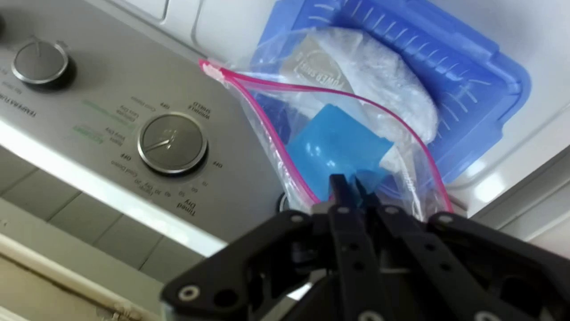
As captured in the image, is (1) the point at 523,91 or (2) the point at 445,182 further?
(2) the point at 445,182

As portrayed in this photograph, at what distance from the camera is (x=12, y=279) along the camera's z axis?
0.47 meters

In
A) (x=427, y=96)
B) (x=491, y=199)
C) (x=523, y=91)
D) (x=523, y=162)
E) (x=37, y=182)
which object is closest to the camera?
(x=523, y=91)

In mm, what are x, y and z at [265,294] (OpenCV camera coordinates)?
(-7, 42, 105)

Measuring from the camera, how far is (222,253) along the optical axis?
0.329ft

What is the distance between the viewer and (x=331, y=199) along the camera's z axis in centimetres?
15.0

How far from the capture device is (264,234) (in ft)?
0.36

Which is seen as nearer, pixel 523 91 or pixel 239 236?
pixel 523 91

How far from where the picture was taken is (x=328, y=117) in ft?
0.60

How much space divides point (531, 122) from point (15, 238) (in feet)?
2.18

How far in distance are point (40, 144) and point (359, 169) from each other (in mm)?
336

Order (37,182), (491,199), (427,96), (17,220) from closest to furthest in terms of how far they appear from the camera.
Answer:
(427,96), (491,199), (17,220), (37,182)

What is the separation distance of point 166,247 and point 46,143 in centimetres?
30.8

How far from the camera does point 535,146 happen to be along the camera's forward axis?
1.161 ft

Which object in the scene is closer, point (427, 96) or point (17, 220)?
point (427, 96)

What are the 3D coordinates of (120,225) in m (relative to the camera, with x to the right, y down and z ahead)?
(-0.297, 0.113, 0.581)

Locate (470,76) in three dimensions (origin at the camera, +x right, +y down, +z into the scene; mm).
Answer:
(182, -85, 327)

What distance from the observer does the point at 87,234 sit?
542 millimetres

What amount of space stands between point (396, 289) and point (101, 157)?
0.34 metres

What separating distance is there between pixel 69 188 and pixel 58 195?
0.086 ft

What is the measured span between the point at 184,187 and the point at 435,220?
0.28 meters

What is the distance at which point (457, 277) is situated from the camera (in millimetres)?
84

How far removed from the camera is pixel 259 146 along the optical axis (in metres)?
0.38
